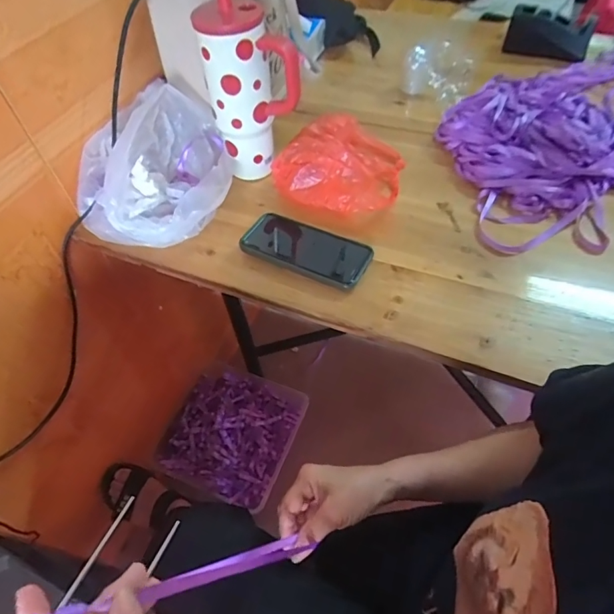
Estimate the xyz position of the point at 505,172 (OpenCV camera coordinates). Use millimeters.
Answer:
(270, -184, 595)

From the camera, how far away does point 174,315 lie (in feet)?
3.036

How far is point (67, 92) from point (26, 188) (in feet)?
0.469

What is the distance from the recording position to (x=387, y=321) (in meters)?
0.503

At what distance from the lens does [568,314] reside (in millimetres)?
495

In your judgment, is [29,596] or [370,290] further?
[370,290]

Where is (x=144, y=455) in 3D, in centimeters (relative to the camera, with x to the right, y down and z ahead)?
(-35.2, 32.3, 94.9)

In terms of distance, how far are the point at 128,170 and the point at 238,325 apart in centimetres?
54.4

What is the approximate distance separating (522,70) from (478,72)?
85mm

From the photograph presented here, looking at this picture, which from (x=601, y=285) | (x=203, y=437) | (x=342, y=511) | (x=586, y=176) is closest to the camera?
(x=342, y=511)

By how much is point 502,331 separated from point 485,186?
231 mm

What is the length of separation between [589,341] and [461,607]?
309 millimetres

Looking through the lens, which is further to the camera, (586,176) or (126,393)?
(126,393)

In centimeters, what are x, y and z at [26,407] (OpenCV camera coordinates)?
(-42.0, 15.0, 65.4)

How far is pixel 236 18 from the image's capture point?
0.518m

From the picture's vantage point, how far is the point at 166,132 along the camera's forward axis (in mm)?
645

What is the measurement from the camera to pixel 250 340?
1.109 metres

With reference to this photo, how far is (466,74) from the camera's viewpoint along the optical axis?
77.7 centimetres

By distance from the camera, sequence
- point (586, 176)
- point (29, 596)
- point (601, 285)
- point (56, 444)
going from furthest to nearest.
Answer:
point (56, 444), point (586, 176), point (601, 285), point (29, 596)

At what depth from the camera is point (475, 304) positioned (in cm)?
51.3

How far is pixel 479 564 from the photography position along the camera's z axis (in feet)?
1.019

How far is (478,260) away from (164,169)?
18.32 inches

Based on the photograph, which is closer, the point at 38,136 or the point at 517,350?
the point at 517,350
